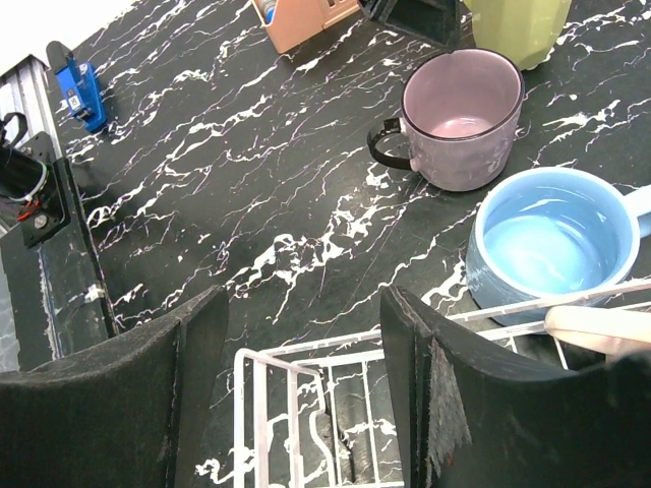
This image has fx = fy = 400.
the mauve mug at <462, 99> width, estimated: 3.6 in
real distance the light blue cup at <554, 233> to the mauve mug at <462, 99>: 5.4 in
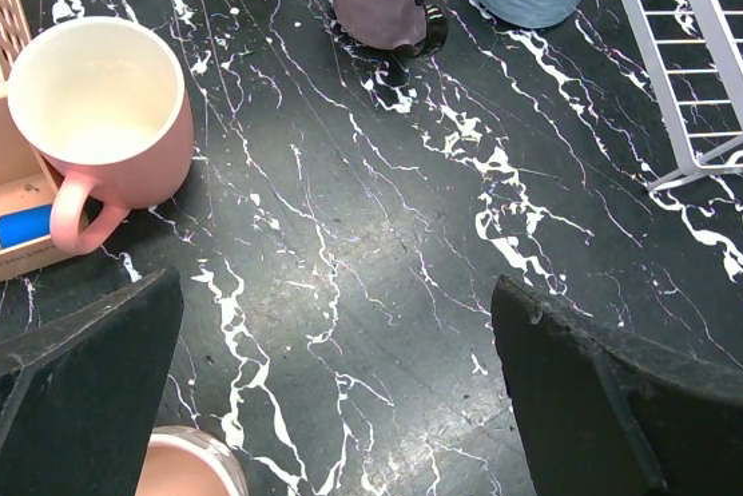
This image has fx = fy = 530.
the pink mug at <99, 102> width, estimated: 2.8 in
